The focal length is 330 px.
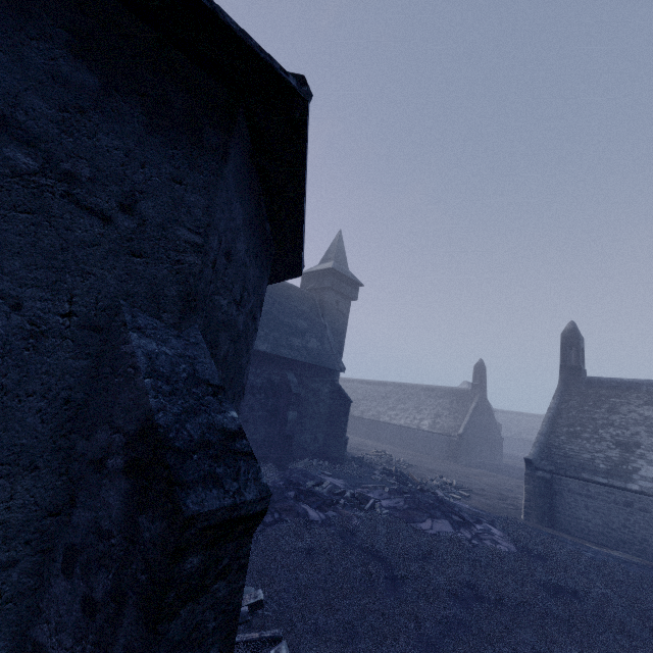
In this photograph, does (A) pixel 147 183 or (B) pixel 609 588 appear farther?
(B) pixel 609 588

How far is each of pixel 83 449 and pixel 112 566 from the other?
735 millimetres

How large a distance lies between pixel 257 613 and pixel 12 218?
821 cm

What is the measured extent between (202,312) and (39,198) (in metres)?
1.36

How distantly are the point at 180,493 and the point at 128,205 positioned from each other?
6.71ft

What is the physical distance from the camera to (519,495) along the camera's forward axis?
80.9ft

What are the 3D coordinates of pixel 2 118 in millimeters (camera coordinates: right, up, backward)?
(-1975, 1266, -1990)

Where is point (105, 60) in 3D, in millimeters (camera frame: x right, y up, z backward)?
(-1608, 1935, -2377)

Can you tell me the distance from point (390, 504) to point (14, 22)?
1844 cm

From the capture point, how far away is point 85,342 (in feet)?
7.27

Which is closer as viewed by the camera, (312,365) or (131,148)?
(131,148)

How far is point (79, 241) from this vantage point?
2.22 m

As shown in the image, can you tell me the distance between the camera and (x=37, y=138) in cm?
210

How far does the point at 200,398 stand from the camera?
229cm

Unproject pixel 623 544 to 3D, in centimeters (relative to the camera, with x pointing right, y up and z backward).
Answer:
(1405, -1029, -1542)

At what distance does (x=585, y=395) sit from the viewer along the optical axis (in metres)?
21.7

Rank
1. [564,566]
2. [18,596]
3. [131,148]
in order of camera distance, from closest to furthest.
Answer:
[18,596], [131,148], [564,566]

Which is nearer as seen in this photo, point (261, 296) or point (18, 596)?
point (18, 596)

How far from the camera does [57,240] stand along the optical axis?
2.14 meters

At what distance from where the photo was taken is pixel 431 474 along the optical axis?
2709 centimetres

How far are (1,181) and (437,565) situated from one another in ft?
40.6

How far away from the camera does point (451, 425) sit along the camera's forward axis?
1555 inches

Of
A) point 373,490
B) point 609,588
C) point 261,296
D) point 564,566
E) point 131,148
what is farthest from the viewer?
point 373,490
